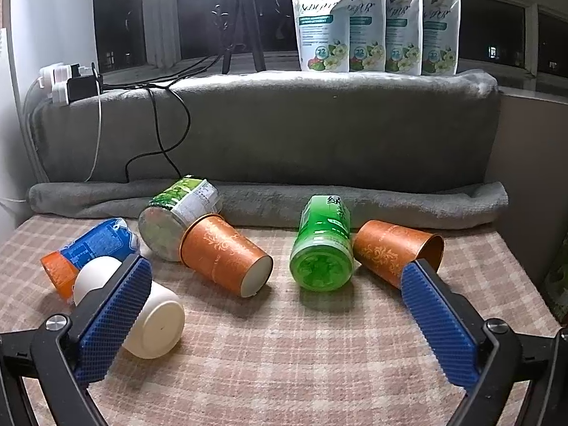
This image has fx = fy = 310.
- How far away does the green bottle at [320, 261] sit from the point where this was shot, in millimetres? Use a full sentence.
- The green bottle at [320, 261] has a depth from the camera of 285 millimetres.
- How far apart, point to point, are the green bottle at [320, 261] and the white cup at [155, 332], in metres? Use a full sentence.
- The vector from the green bottle at [320, 261] to the white cup at [155, 332] has a length of 0.166 metres.
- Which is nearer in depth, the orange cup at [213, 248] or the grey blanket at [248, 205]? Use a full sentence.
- Between the orange cup at [213, 248] and the grey blanket at [248, 205], the one closer to the camera is the orange cup.
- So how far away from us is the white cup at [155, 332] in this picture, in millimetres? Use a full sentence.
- The white cup at [155, 332] appears at a camera distance of 212 millimetres.
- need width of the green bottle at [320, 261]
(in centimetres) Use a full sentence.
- To fit around the green bottle at [320, 261], the fingers should spread 5.6 centimetres.
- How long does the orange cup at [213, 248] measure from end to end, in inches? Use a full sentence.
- Measured end to end, the orange cup at [213, 248] is approximately 3.9 inches.
